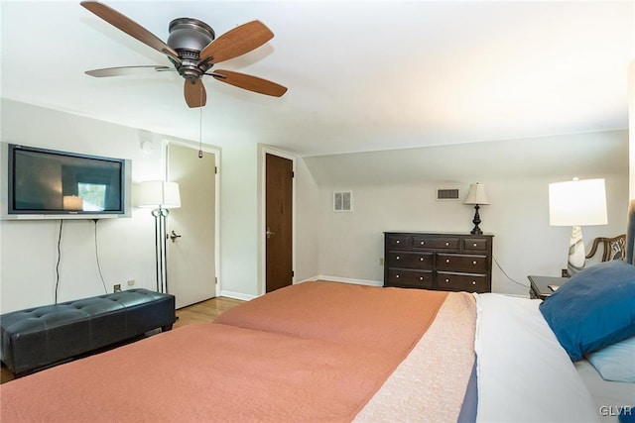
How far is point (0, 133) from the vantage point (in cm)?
255

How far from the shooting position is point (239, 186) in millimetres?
4328

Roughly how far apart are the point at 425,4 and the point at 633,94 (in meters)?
1.28

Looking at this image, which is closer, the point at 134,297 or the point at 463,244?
the point at 134,297

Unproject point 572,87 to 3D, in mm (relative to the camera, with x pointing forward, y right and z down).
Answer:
(2291, 1895, -920)

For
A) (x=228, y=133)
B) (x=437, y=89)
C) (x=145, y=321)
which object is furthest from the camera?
(x=228, y=133)

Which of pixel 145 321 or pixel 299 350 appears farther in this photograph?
pixel 145 321

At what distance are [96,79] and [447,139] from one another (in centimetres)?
366

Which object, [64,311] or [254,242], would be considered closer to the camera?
[64,311]

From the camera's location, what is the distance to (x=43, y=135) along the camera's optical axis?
2.79 meters

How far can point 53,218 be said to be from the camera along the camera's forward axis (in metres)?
2.77

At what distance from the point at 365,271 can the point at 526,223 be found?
2.47 meters

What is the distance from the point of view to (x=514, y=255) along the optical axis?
4.39m

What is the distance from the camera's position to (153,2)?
55.0 inches

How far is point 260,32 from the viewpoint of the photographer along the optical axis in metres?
1.29

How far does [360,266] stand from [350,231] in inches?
25.1

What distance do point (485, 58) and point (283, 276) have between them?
377 cm

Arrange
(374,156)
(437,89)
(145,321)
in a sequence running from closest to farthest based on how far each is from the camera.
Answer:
(437,89)
(145,321)
(374,156)

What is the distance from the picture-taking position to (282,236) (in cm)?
472

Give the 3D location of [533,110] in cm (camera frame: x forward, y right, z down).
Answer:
(281, 196, -92)

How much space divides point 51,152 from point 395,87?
9.85 feet

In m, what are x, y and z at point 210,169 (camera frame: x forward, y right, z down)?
(4.33, -1.50, -0.58)

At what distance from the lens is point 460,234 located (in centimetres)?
427
